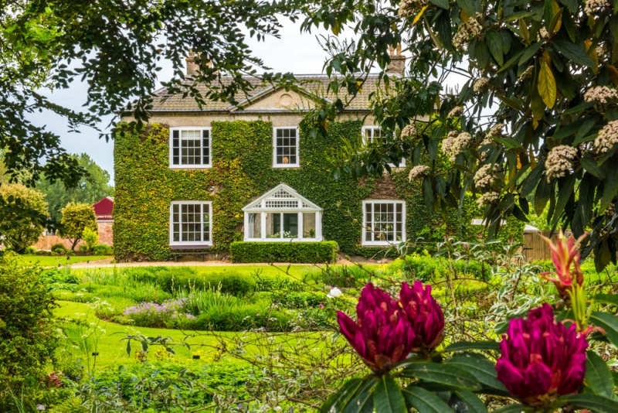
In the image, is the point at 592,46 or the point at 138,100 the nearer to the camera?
the point at 592,46

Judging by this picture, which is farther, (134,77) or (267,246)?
(267,246)

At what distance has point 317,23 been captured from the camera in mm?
3588

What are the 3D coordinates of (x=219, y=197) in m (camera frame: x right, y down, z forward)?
(-3.14, -0.31, 19.19)

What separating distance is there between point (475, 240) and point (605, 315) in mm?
2772

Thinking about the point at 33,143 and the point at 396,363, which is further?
the point at 33,143

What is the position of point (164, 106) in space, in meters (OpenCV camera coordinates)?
(-5.10, -3.54, 19.28)

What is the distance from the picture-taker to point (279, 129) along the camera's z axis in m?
19.5

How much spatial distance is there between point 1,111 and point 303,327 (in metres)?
2.76

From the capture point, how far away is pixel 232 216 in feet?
62.5

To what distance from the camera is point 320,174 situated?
19.0 meters

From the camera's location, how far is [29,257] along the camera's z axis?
2453 centimetres

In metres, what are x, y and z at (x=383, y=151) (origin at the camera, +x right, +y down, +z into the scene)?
(0.49, -0.37, 3.62)

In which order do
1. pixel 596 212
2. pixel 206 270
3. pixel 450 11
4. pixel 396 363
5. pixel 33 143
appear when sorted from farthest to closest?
pixel 206 270 → pixel 33 143 → pixel 596 212 → pixel 450 11 → pixel 396 363

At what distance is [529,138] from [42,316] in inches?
143

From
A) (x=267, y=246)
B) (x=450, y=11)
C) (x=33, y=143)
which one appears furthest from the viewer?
(x=267, y=246)

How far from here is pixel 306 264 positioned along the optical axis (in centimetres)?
1642

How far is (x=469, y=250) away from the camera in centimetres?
244

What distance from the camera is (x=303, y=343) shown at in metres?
3.04

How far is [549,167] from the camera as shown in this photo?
184 cm

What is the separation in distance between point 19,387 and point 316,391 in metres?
2.66

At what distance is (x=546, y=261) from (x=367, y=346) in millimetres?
3765

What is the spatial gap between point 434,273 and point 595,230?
323 inches
